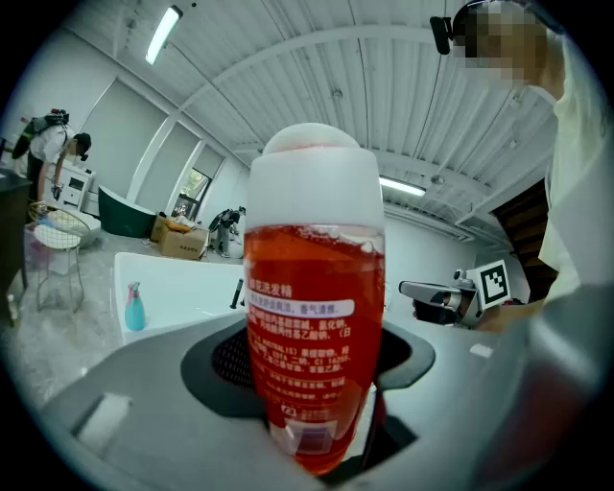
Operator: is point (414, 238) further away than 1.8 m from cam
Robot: yes
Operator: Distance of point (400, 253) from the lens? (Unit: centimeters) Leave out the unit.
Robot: 301.2
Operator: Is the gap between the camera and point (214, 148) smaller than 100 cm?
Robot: no
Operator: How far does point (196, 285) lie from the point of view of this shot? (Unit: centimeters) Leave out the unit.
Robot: 79.9
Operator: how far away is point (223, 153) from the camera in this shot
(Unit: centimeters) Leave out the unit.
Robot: 310.0
